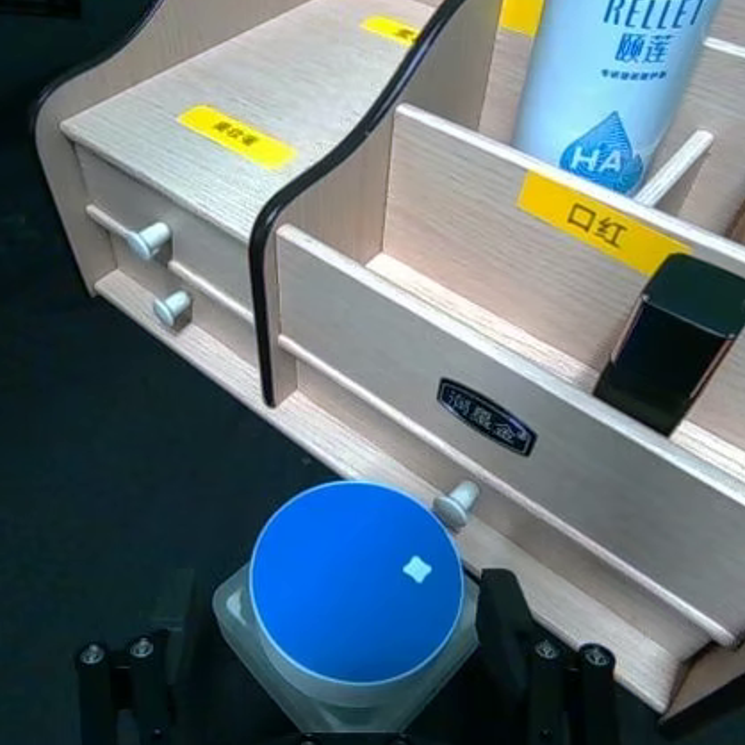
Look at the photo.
For the small blue-lidded jar @ [359, 583], the width is 60 millimetres.
